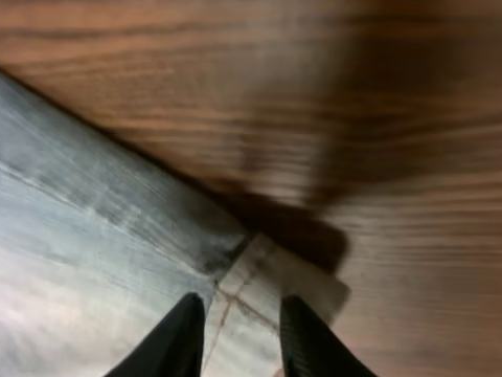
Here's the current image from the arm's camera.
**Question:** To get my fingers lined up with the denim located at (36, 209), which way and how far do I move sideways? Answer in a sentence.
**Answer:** I'd say 0.083 metres to the left.

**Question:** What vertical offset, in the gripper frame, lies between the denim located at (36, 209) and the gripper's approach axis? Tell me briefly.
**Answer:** 0.006 metres up in the wrist view.

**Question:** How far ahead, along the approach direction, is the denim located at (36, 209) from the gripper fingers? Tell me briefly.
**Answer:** Around 0.048 metres to go.

